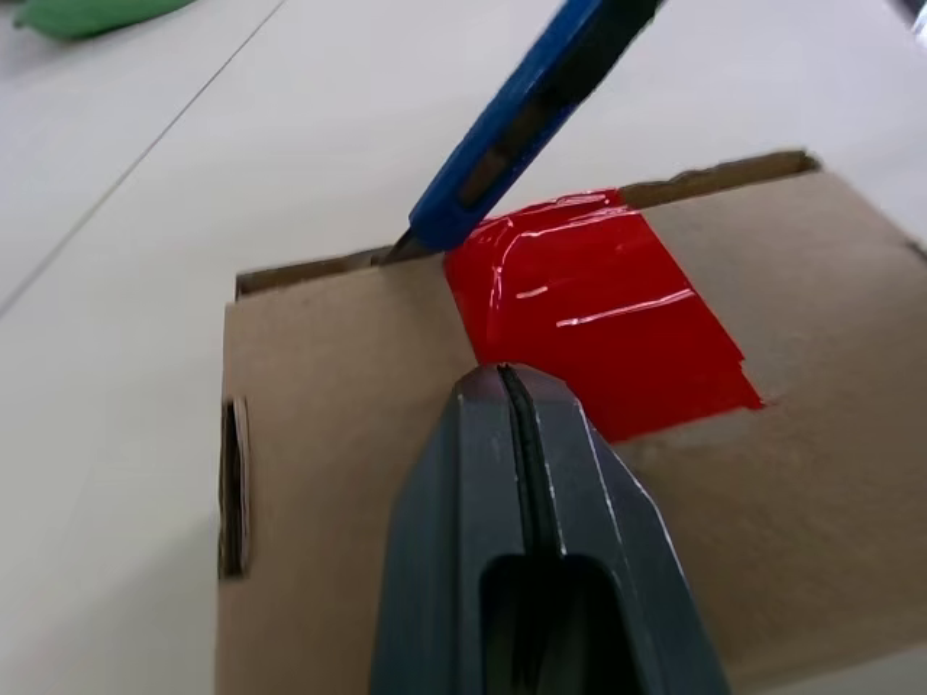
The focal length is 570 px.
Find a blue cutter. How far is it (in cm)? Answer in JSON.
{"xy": [590, 32], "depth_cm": 8.9}
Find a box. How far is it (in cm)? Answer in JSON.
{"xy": [790, 500], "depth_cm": 8.6}
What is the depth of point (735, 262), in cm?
11.8
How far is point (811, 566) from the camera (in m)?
0.079
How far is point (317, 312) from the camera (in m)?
0.122
